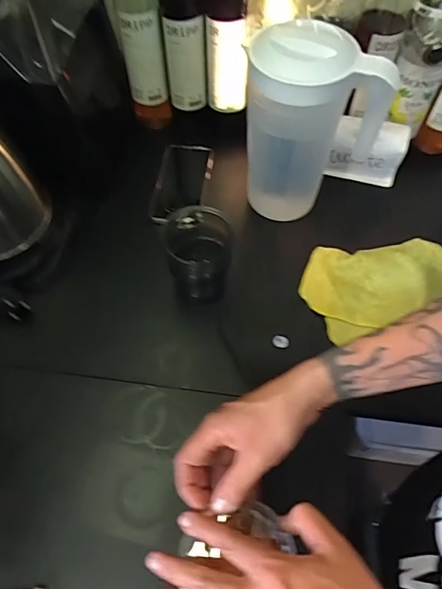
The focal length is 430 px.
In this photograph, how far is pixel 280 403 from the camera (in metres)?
0.371

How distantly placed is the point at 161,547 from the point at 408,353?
0.314 meters

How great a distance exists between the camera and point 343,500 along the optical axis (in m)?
1.296

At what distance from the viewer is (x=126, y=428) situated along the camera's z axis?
49.9 cm

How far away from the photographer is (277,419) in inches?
14.42

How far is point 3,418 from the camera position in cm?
50.2

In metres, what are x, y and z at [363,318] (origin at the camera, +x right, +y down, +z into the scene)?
(0.187, 0.031, 0.563)

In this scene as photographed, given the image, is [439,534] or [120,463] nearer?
[439,534]

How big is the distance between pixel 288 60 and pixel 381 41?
0.737ft

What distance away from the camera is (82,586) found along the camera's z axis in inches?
16.83

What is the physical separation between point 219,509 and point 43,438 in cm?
23.8

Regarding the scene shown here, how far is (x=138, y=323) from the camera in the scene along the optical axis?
0.575 metres

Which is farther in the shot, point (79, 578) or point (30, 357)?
point (30, 357)

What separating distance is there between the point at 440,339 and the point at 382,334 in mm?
47

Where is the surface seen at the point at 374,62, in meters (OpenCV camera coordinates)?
(0.162, -0.246, 0.457)

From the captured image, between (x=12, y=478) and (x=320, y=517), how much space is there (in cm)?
32.4

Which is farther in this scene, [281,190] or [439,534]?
[281,190]

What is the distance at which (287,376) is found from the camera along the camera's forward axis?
15.07 inches

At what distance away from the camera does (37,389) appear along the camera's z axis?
20.70 inches

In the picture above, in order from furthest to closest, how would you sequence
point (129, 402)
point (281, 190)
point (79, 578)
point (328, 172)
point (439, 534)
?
1. point (328, 172)
2. point (281, 190)
3. point (129, 402)
4. point (79, 578)
5. point (439, 534)

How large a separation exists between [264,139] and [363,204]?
229 millimetres

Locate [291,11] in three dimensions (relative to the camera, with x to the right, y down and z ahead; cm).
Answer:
(9.5, -38.3, 58.5)

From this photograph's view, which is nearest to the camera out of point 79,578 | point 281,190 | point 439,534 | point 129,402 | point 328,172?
point 439,534
